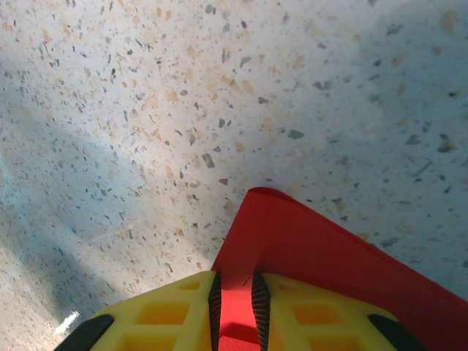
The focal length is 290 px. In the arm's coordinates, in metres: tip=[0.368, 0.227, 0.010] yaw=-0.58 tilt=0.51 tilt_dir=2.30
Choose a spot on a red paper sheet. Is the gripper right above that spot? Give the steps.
Red paper sheet: pixel (276, 235)
Going straight down, the gripper lands at: (241, 281)
Gap right in the image ~ 0.012 m
Gap up in the image ~ 0.021 m
Image right, in the arm's axes = (cos(yaw), sin(yaw)) = (cos(-0.58), sin(-0.58)) = (0.836, -0.548)
Image up, in the arm's axes = (-sin(yaw), cos(yaw)) = (0.548, 0.836)
Move = gap right * image right + gap up * image up = 0.012 * (0.836, -0.548) + 0.021 * (0.548, 0.836) = (0.022, 0.011) m
Goal = tip + move = (0.368, 0.227) + (0.022, 0.011) = (0.390, 0.238) m
Distance to move = sqrt(0.022**2 + 0.011**2) = 0.025 m
Lined up (within 0.02 m)? 0.025 >= 0.02, so no
